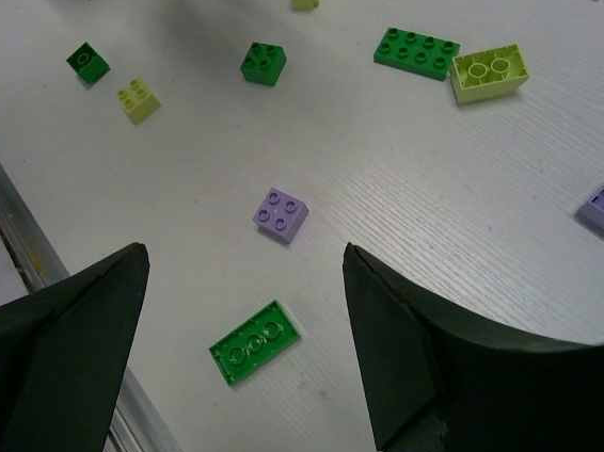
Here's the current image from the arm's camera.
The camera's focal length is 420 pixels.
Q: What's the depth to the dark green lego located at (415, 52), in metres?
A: 0.354 m
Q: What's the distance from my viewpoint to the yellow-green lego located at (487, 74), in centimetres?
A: 31.9 cm
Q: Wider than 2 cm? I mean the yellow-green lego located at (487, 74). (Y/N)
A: Y
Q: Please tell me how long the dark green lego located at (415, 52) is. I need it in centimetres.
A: 6.1 cm
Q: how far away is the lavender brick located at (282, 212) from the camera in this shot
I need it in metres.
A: 0.329 m
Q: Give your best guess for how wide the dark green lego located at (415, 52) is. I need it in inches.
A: 1.3 in
